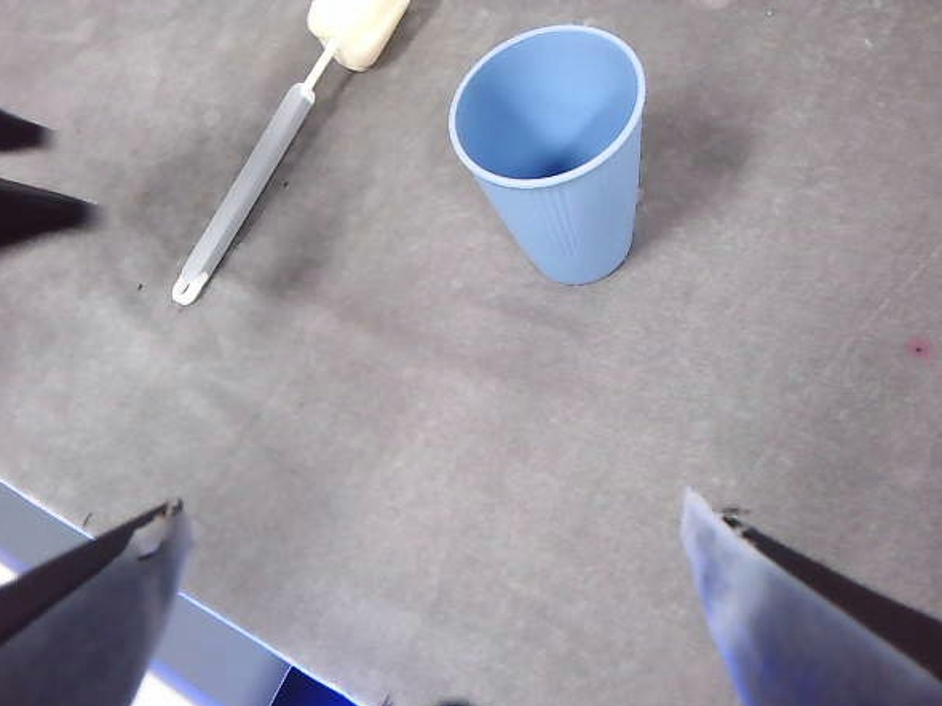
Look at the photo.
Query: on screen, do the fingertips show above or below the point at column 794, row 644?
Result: above
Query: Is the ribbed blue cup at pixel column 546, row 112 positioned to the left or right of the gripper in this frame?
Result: right
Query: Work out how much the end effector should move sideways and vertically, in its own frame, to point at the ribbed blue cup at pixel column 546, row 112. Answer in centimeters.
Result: right by 5.2, up by 6.7
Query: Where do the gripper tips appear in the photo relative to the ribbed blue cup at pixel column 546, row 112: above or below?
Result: below
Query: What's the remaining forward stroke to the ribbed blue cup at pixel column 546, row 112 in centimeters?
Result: 26.5
